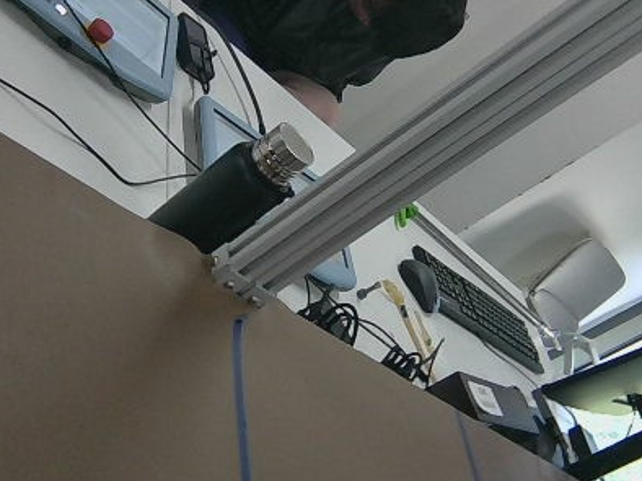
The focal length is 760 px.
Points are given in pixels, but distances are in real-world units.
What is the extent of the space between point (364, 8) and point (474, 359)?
2.726 ft

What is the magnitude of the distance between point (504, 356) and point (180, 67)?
0.897 metres

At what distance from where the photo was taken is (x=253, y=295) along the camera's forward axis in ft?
2.326

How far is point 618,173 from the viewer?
2.511 metres

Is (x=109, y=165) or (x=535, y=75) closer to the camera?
(x=535, y=75)

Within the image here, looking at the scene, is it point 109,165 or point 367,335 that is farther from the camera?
point 367,335

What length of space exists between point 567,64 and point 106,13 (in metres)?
0.633

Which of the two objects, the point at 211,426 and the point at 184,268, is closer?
the point at 211,426

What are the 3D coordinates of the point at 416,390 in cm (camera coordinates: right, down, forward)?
(11.4, 18.0, 91.5)

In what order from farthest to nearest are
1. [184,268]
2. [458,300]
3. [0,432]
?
[458,300]
[184,268]
[0,432]

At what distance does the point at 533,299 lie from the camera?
2.641 metres

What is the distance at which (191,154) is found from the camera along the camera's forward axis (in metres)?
0.999

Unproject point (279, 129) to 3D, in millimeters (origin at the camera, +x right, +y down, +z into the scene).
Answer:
(-38, -103, 698)

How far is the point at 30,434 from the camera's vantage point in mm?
458

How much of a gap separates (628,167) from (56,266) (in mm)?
2302

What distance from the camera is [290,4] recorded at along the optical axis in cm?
174.0

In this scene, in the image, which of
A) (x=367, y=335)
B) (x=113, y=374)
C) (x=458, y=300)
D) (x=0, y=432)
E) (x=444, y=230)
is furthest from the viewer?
(x=444, y=230)

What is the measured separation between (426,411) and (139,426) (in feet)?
1.489

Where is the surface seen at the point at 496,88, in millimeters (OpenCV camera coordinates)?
(132, -114, 571)

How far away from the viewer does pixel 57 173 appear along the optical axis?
603 millimetres

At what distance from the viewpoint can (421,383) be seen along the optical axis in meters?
1.173

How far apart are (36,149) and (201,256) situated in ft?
0.729

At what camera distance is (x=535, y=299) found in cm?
264.1
